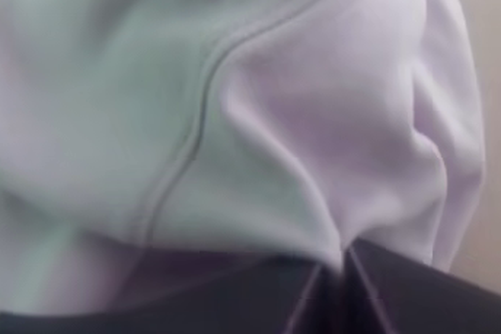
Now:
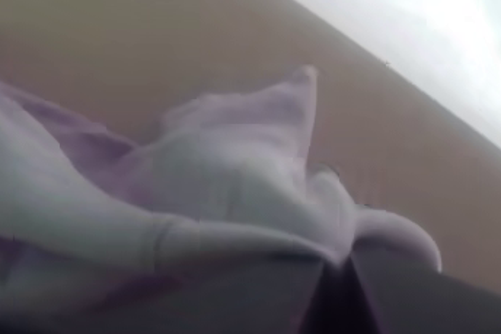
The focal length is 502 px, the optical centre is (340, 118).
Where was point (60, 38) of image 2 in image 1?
out of view
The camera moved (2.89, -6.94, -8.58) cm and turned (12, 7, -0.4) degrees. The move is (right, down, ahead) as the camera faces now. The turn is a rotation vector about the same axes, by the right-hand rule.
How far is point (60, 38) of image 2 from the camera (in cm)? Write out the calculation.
In image 1: out of view, so can't triangulate
Depth ≈ 36.9 cm
